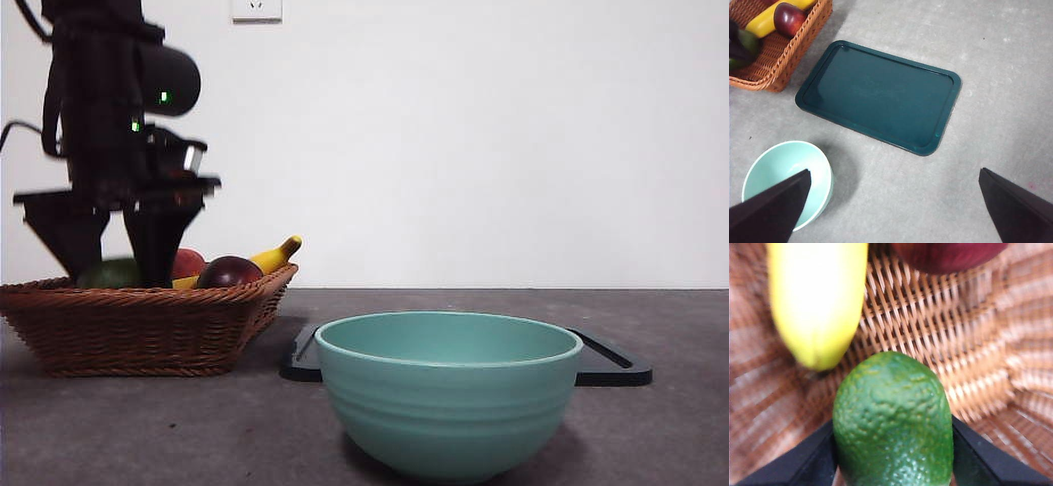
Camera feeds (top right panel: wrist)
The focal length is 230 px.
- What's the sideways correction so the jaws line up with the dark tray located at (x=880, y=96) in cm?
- From here, 2.6 centimetres left.
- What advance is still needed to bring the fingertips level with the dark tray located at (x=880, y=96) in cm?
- Approx. 29.3 centimetres.
